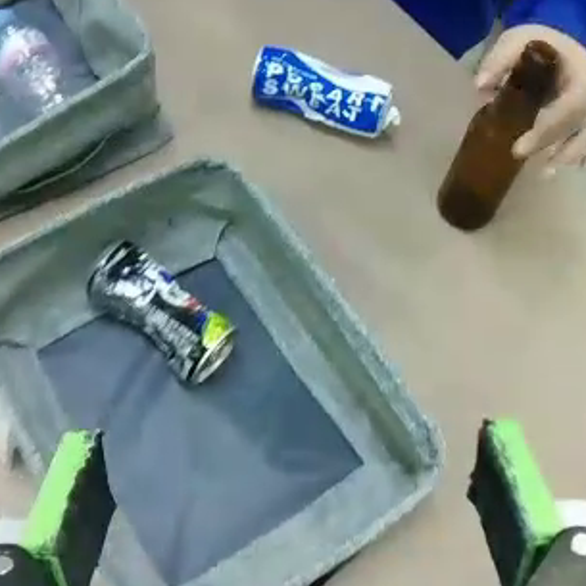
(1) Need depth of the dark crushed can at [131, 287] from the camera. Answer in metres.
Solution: 0.481 metres
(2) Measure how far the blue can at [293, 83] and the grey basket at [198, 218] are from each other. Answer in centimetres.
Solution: 15.9 centimetres
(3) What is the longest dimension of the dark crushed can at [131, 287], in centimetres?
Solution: 11.3 centimetres
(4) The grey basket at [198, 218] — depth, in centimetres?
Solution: 54.7 centimetres
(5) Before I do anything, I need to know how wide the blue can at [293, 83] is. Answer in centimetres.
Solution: 5.3 centimetres
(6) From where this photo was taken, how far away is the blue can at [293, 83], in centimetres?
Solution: 61.2 centimetres
